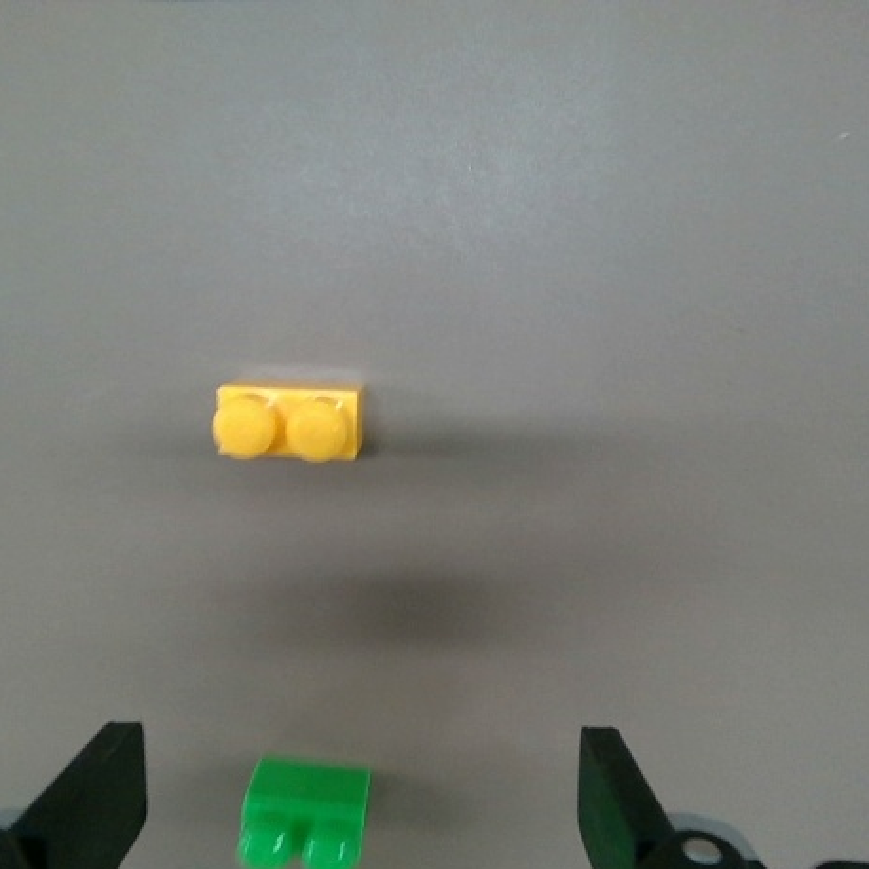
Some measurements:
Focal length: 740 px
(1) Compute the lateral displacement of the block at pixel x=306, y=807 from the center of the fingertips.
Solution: left: 44 mm
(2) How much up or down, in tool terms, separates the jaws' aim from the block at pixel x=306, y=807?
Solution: down: 132 mm
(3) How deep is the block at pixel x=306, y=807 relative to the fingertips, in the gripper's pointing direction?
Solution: 199 mm
